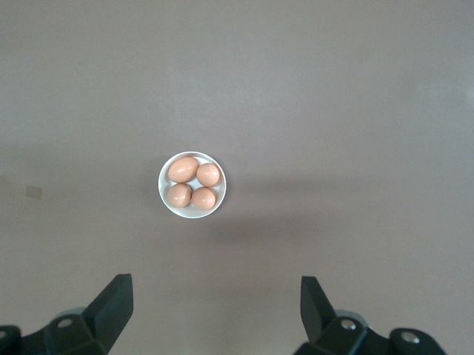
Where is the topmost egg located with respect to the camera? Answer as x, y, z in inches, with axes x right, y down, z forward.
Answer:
(-3.9, -0.5, 19.8)
